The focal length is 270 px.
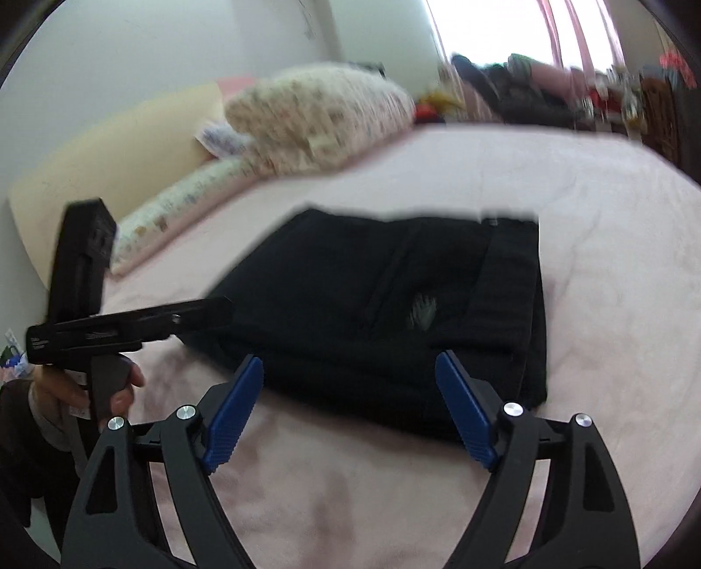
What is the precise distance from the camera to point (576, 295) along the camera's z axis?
0.187 metres

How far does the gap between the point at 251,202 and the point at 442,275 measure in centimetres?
65.8

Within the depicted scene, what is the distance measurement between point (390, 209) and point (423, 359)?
33.9cm

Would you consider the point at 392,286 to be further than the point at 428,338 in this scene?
Yes

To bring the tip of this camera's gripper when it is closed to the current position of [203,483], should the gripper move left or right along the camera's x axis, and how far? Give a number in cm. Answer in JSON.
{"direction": "left", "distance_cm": 3.4}

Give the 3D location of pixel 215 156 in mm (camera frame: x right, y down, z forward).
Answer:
(-650, -622, 1080)

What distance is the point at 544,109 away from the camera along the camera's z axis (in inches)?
37.63

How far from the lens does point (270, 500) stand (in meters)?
0.124

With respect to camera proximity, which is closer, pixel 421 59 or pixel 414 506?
pixel 414 506

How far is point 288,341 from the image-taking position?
17.7 centimetres

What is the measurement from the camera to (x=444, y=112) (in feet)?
5.470

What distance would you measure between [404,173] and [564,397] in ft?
1.836

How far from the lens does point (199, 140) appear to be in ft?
3.310

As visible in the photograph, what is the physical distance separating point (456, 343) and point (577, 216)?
0.341m

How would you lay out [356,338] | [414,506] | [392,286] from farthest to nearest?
[392,286] > [356,338] > [414,506]

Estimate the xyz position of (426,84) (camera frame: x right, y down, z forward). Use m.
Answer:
(0.661, -1.740, 1.800)

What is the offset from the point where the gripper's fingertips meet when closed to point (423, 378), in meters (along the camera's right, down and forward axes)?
(0.038, 0.014, 0.007)

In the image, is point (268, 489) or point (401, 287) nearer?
point (268, 489)

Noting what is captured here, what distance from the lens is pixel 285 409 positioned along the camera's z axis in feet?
0.593

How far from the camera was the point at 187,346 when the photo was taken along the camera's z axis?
0.834 ft

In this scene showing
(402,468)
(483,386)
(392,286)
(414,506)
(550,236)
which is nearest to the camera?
(483,386)

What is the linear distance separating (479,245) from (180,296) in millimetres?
418

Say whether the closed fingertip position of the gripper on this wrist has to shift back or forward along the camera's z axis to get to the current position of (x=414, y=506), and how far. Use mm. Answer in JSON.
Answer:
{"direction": "back", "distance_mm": 21}

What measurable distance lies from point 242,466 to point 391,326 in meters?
0.146

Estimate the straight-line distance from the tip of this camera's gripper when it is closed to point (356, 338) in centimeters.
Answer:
4.5

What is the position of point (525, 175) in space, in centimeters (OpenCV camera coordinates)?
(36.1, -22.7, 44.1)

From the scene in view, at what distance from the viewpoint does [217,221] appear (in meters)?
0.658
